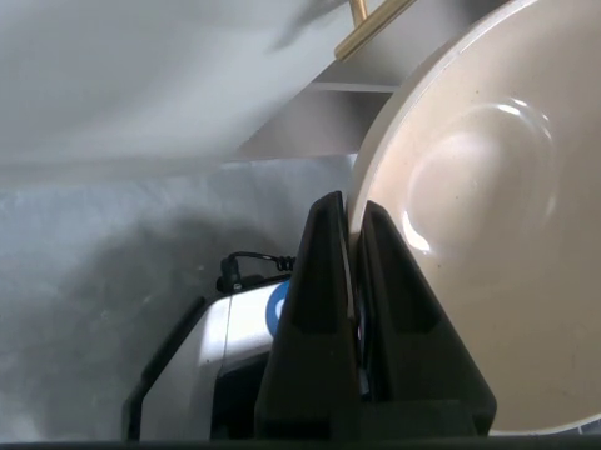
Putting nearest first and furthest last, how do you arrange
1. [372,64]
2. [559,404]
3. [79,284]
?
[559,404]
[372,64]
[79,284]

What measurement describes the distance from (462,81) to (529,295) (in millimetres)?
108

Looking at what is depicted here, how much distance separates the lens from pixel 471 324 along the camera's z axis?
7.33 inches

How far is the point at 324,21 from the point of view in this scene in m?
0.245

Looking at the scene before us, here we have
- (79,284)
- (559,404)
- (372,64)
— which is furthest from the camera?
(79,284)

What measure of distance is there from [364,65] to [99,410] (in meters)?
0.658

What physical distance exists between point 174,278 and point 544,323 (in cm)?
65.9

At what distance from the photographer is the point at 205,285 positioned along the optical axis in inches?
30.44

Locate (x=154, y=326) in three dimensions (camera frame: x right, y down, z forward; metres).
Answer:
(-0.254, 0.179, 0.720)

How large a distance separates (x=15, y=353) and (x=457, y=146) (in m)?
0.704

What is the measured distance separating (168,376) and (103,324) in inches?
9.50

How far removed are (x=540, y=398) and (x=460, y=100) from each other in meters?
0.130

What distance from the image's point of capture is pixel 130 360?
2.280 ft

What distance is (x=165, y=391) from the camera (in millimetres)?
500

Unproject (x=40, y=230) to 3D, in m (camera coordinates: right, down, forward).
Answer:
(-0.406, 0.009, 0.651)

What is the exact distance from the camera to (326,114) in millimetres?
755

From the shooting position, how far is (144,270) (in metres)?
0.722

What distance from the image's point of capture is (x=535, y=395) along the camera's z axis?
167 millimetres

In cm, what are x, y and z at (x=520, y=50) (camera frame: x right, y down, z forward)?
(7.9, -6.3, 14.3)

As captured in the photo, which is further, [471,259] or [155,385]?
[155,385]

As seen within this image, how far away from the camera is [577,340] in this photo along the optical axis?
0.177 metres

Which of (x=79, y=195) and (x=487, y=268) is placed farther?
(x=79, y=195)

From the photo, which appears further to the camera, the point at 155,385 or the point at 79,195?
the point at 79,195
